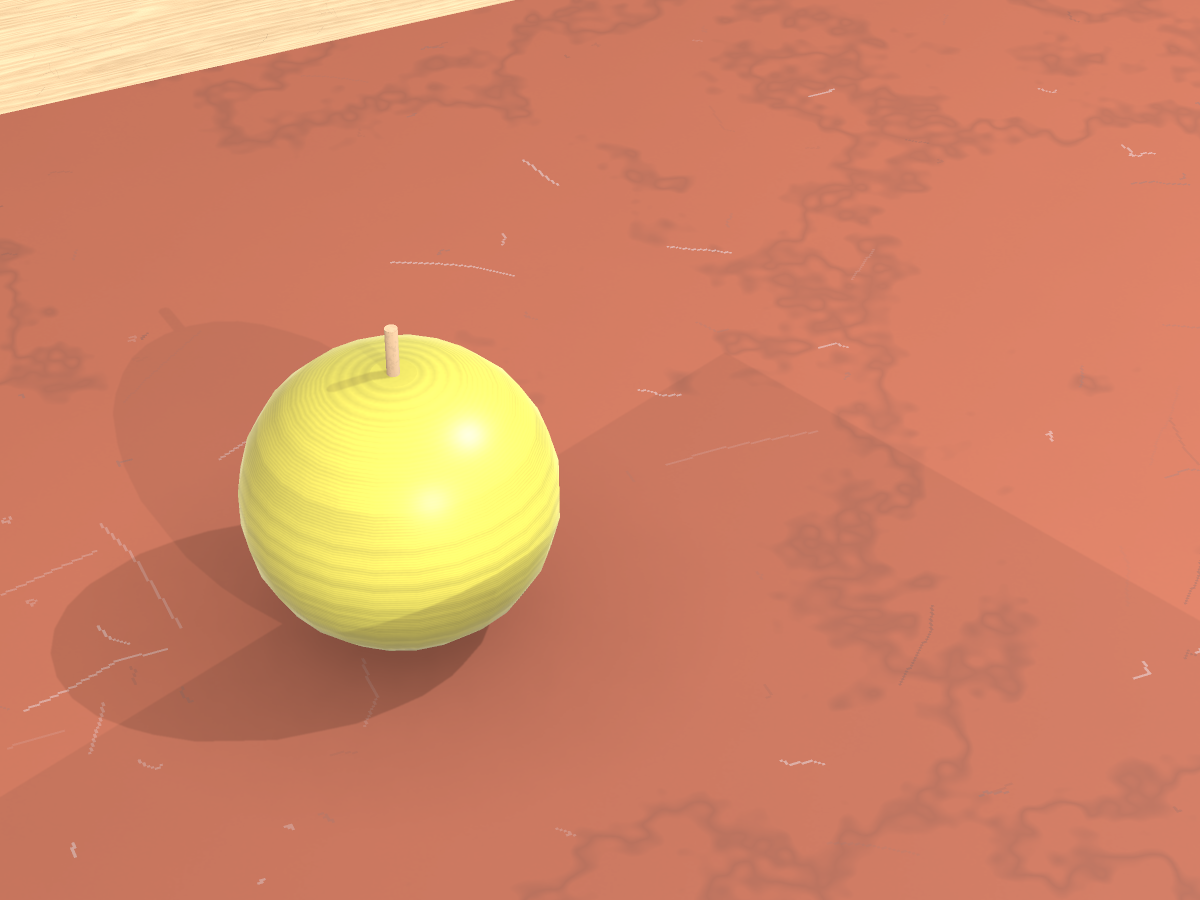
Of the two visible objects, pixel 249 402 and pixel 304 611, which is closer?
pixel 304 611

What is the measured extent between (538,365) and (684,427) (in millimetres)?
38

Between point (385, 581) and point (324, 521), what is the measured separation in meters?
0.016

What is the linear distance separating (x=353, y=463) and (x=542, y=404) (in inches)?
4.05

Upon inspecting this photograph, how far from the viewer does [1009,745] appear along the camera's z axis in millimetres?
631

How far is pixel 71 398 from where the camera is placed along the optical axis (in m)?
0.718

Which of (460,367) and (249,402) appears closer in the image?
(460,367)

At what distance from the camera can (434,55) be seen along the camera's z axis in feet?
2.711

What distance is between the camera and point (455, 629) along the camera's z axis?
63.4 cm

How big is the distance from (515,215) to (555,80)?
5.8 cm

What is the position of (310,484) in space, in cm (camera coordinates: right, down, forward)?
(-5.3, 0.6, 62.0)

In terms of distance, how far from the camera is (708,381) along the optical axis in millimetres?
721

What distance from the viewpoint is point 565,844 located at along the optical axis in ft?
2.005

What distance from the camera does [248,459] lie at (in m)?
0.635

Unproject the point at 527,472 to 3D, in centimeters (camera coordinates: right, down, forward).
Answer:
(-1.3, 0.4, 62.9)

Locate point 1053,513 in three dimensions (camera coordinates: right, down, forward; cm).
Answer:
(9.1, 1.3, 68.5)

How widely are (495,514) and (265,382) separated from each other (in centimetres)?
11.5

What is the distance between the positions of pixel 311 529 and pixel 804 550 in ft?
0.356

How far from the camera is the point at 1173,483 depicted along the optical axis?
692mm

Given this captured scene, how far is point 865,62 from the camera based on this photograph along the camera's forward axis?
2.698 feet
